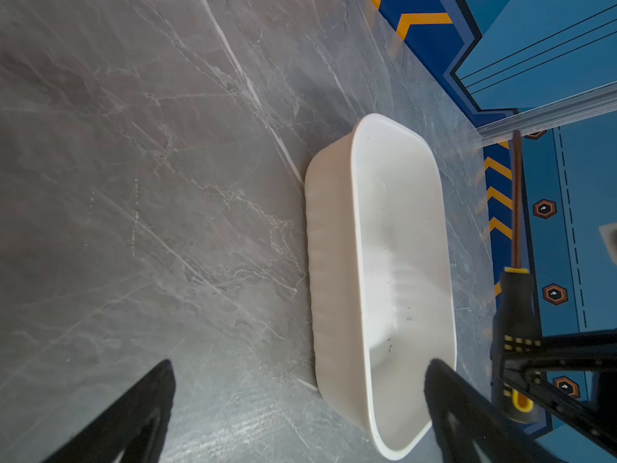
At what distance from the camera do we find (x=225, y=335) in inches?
6.84

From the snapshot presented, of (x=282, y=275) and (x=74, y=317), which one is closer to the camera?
(x=74, y=317)

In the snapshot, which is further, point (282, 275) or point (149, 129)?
point (282, 275)

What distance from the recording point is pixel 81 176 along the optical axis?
0.424 feet

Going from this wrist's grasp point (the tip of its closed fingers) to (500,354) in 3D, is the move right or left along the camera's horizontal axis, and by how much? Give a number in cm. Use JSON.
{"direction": "right", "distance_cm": 14.0}

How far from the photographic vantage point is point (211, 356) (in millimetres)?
166

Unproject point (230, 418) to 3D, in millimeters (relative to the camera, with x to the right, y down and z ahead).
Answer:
(-51, 114, 171)

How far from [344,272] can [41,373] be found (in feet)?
0.543

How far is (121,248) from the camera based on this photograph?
5.44 inches

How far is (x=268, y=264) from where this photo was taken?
0.201 m

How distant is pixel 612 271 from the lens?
588 millimetres

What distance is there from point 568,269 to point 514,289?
65.6 cm

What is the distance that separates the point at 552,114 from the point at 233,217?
831 millimetres

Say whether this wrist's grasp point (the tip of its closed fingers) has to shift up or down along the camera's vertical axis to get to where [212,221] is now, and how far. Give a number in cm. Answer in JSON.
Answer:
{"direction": "up", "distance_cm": 5.6}

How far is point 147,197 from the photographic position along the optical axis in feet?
0.487

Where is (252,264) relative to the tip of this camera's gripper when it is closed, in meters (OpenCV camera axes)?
(-0.040, -0.027, 0.097)

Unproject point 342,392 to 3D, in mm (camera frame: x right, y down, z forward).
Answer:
(25, 110, 192)

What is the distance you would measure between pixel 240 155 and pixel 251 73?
6.6 cm

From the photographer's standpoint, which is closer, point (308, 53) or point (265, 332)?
point (265, 332)

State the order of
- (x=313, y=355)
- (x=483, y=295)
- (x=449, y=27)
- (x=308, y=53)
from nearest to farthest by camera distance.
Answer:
1. (x=313, y=355)
2. (x=308, y=53)
3. (x=449, y=27)
4. (x=483, y=295)

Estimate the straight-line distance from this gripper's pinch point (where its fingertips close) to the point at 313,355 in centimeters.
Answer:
14.0

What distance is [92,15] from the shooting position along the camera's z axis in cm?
13.7

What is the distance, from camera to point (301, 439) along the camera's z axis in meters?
0.209

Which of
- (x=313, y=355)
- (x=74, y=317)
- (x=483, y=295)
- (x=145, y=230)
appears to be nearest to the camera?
(x=74, y=317)

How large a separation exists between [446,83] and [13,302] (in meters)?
0.683

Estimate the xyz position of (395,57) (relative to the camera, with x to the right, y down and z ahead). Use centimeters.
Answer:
(12.8, -24.0, 37.9)

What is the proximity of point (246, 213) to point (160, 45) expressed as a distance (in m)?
0.112
